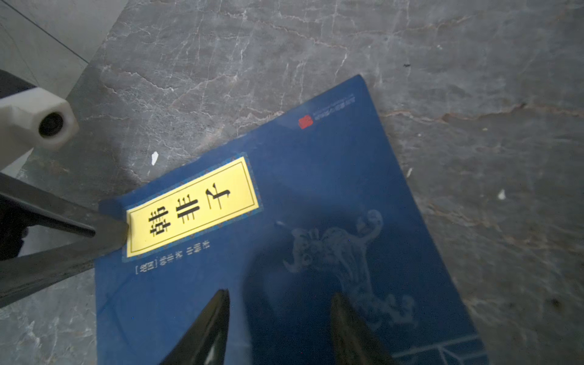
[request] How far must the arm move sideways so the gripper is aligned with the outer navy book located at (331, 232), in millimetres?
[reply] right: 26 millimetres
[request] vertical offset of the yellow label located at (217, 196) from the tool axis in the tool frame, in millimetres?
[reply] up: 21 millimetres
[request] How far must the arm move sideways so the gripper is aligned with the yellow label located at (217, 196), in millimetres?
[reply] left: 42 millimetres
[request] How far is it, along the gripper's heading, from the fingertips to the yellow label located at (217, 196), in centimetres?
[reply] 5.2 centimetres
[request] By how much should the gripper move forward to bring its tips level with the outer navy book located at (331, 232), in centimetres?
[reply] 2.3 centimetres
